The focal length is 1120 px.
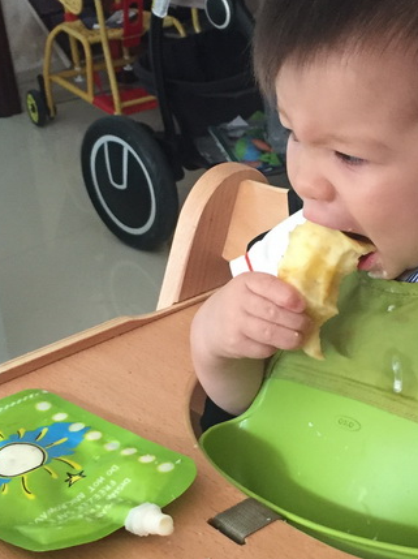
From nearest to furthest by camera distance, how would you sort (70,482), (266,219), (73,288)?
(70,482), (266,219), (73,288)

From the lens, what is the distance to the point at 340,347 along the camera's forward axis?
960 millimetres

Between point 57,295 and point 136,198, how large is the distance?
1.06 feet

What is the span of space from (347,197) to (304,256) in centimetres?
6

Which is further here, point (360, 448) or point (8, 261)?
point (8, 261)

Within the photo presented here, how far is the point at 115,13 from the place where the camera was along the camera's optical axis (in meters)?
3.63

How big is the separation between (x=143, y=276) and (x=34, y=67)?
1.50 metres

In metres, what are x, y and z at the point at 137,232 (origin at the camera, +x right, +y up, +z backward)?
(-0.17, 0.11, -2.80)

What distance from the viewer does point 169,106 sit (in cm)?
277

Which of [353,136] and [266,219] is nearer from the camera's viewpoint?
[353,136]

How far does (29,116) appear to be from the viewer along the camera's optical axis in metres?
3.74

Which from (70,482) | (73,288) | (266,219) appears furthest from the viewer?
(73,288)

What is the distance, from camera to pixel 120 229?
113 inches

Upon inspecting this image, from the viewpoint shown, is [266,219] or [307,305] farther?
[266,219]

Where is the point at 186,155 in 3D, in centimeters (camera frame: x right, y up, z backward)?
(-5, 30, -279)

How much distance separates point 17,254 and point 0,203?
13.8 inches

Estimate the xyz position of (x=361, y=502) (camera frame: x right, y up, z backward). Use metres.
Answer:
(0.12, -0.18, -0.91)

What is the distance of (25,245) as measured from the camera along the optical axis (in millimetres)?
2892

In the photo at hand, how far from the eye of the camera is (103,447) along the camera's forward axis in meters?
0.85

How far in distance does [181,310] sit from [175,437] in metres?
0.19

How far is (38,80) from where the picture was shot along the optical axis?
3.90 meters

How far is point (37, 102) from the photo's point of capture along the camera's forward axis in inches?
142

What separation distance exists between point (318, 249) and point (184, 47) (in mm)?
2040
